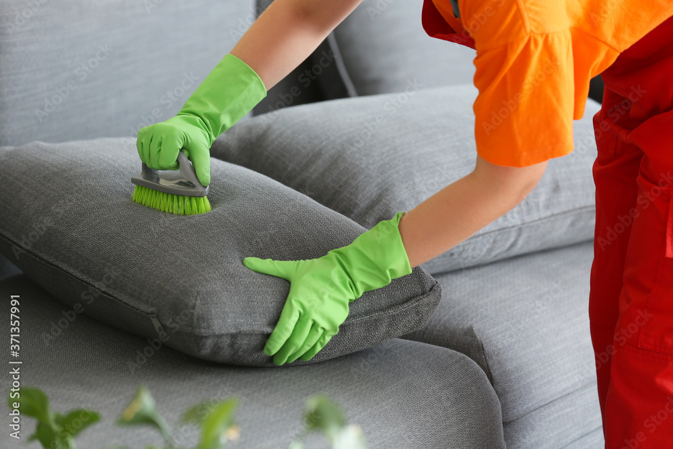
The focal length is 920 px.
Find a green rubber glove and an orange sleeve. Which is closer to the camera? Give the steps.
Green rubber glove: pixel (330, 289), depth ≈ 130.6 cm
Orange sleeve: pixel (525, 99), depth ≈ 114.1 cm
Compare the depths: 114.1 < 130.6
Answer: orange sleeve
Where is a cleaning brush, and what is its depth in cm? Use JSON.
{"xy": [171, 190], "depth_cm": 144.2}
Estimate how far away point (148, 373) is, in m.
1.32
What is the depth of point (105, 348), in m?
1.39
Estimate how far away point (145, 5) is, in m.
1.92
